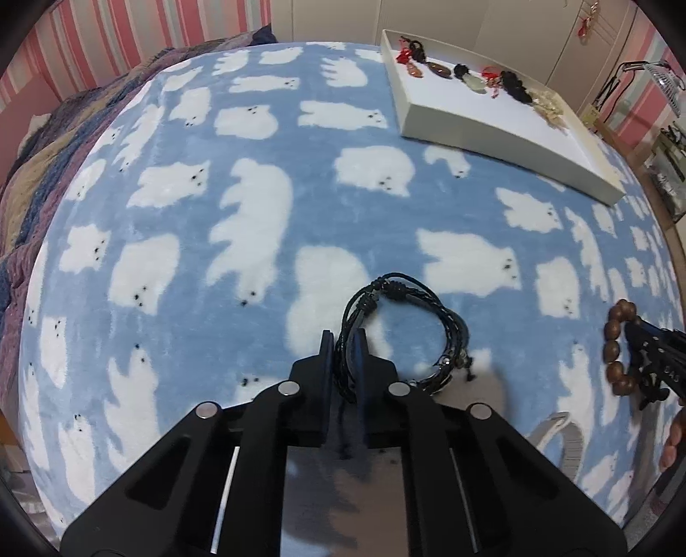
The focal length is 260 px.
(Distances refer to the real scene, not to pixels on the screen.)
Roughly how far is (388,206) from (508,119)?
0.779 ft

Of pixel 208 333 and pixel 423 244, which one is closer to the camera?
pixel 208 333

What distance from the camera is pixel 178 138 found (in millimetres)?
179

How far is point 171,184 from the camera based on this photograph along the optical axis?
0.523ft

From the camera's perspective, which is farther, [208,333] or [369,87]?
[369,87]

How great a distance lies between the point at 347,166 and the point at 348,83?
13.2cm

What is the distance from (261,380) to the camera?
0.12 meters

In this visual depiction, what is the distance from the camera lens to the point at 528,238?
0.17 metres

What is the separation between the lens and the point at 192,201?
15.4cm

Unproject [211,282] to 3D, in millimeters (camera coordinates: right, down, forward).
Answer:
(-73, 5, 135)

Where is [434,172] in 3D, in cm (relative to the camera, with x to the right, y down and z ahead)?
(7.0, -7.7, 18.2)

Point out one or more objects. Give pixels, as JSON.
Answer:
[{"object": "black braided cord bracelet", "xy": [429, 300]}]

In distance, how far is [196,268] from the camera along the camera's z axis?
0.450 ft

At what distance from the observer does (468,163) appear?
192 mm

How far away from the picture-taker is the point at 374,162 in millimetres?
180

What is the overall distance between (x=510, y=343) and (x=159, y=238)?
0.766 ft

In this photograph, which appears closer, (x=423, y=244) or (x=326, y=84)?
(x=423, y=244)

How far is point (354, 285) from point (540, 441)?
0.17 metres
